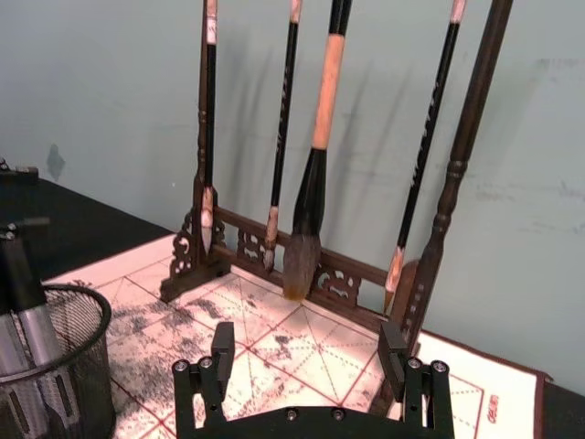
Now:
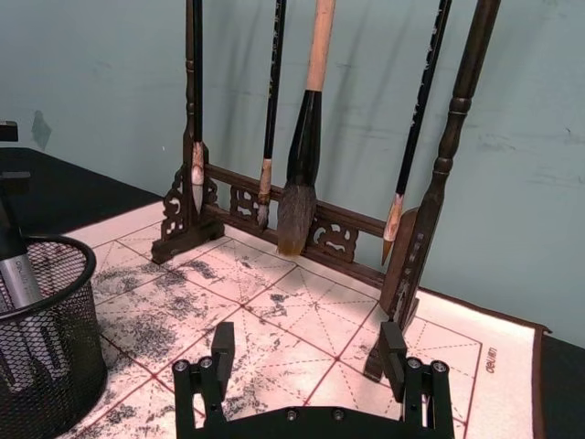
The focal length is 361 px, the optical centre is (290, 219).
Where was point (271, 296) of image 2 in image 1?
[276, 338]
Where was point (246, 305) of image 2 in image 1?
[251, 347]
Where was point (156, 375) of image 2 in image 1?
[163, 421]
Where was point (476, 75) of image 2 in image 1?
[472, 141]
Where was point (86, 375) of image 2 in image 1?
[97, 423]
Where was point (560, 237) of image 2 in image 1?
[559, 285]
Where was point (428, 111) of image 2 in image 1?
[429, 161]
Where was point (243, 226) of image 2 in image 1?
[250, 267]
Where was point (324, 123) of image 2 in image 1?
[329, 167]
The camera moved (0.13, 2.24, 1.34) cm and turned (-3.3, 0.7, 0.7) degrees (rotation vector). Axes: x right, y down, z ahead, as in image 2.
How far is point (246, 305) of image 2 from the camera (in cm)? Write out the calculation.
Same point in image 1: (251, 347)
Lens distortion: small
With the camera's turn undone = (251, 347) rotated by (3.3, -0.7, -0.7) degrees = (249, 325)
Shift in y = 325 - 305 = 20 px
Pixels from centre = 325 - 219 = 106 px
Depth = (focal length * move down - pixels from centre * move ahead) / shift = (361 * 2.24 - 106 * 1.34) / 20 = (808.64 - 142.04) / 20 = 666.6 / 20 = 33.3 cm
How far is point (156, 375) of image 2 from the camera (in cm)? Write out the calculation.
Same point in image 1: (163, 421)
Lens distortion: small
With the camera's turn undone = (163, 421) rotated by (3.3, -0.7, -0.7) degrees = (164, 397)
Shift in y = 397 - 375 = 22 px
Pixels from centre = 397 - 219 = 178 px
Depth = (focal length * move down - pixels from centre * move ahead) / shift = (361 * 2.24 - 178 * 1.34) / 22 = (808.64 - 238.52) / 22 = 570.12 / 22 = 25.9 cm
